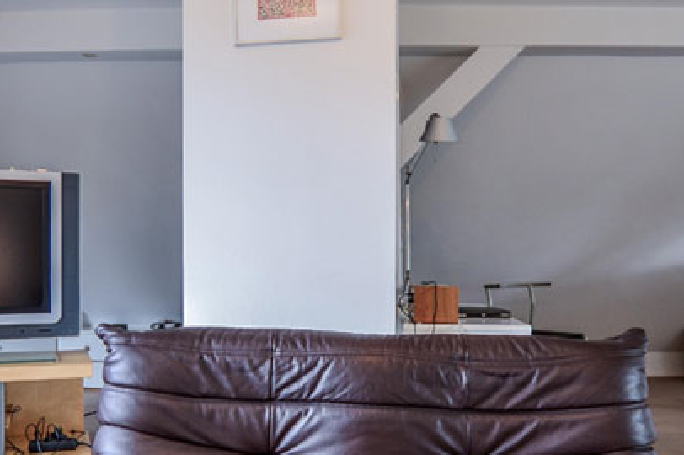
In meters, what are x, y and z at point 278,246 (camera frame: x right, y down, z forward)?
(-0.21, 0.06, 2.22)

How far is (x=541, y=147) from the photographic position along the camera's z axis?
15.3 ft

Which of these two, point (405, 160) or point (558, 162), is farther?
point (558, 162)

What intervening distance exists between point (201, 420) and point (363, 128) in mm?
1046

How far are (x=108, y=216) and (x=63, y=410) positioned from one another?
176 cm

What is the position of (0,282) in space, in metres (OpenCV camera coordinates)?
(-1.47, 0.23, 2.88)

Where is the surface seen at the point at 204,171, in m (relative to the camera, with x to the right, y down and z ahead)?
(-0.45, -0.18, 2.25)

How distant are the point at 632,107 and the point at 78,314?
343 centimetres

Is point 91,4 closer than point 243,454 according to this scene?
No

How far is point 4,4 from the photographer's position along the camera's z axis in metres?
3.74

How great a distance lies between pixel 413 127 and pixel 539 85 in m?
0.97

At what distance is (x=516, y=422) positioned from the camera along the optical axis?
62.8 inches

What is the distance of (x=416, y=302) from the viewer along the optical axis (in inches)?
110

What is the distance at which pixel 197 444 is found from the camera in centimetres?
156

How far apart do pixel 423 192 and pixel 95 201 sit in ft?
7.11

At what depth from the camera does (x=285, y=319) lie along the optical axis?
87.0 inches

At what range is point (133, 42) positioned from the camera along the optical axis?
12.7 feet

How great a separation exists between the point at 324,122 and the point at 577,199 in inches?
126

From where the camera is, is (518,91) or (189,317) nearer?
(189,317)

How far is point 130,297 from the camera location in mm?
4738

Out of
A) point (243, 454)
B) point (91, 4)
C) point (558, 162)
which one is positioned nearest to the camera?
point (243, 454)

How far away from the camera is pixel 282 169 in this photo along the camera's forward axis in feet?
7.29

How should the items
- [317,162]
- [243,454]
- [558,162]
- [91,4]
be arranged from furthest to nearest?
[558,162]
[91,4]
[317,162]
[243,454]
